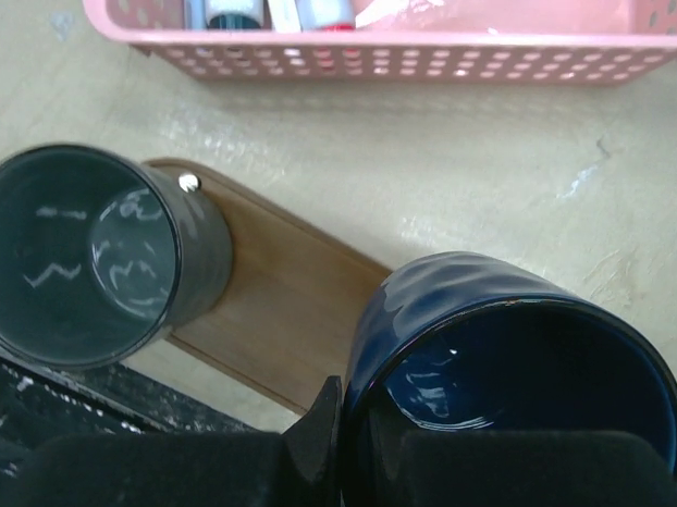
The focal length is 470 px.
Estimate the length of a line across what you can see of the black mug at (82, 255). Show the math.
Real span ≈ 9.1 cm
Opposite edges: (3, 161), (153, 339)
Span in the image = √((153 - 3)² + (339 - 161)²) = 233 px
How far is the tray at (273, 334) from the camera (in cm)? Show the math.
Real span ≈ 10.1 cm
Opposite edges: (196, 357), (278, 207)
Span in the image = √((278 - 196)² + (357 - 207)²) = 171 px
Depth = focal length · real span / span in the image = 470 · 10.1 / 171 = 27.8 cm
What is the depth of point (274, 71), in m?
0.269
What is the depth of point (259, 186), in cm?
29.4
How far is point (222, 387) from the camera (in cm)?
30.6
